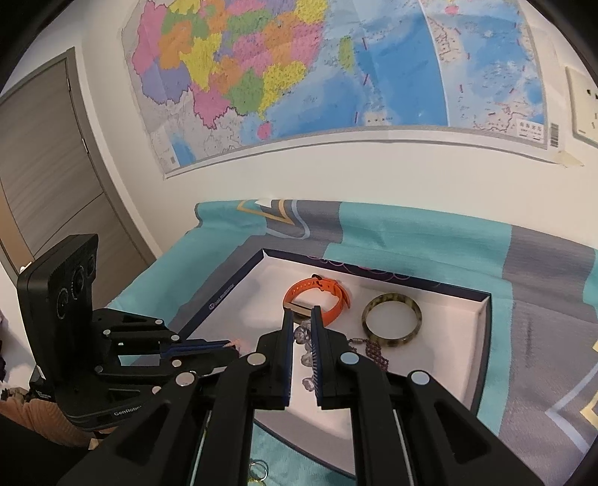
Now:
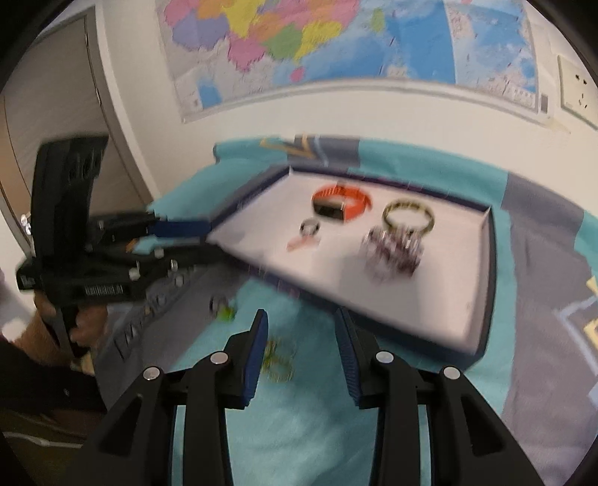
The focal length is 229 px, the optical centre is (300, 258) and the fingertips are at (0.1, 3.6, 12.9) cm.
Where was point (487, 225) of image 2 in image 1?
[484, 314]
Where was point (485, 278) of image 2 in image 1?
[473, 385]
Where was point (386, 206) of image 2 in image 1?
[366, 307]
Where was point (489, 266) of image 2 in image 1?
[479, 369]
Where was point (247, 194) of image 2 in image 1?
[219, 292]
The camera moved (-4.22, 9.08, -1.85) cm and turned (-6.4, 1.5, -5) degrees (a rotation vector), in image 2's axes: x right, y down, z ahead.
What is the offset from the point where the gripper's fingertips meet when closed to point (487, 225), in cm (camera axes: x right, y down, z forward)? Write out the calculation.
Match in image 1: (484, 314)
Lens distortion: too large to triangulate
Depth ≈ 19.2 cm
Right of the camera ≈ 21.1 cm
Down from the camera ≈ -3.7 cm
Offset = (right, down, depth) - fingertips = (21.1, -3.7, 19.2) - (0.1, 3.6, 12.9) = (21.0, -7.3, 6.3) cm
Would closing now pinch that exact spot? no
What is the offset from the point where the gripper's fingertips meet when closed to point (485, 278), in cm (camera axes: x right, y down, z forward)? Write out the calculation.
Match in image 1: (473, 385)
Lens distortion: too large to triangulate
Depth ≈ 15.4 cm
Right of the camera ≈ 16.5 cm
Down from the camera ≈ 1.7 cm
Offset = (right, down, depth) - fingertips = (16.5, 1.7, 15.4) - (0.1, 3.6, 12.9) = (16.4, -1.9, 2.5) cm
Would closing now pinch that exact spot? no
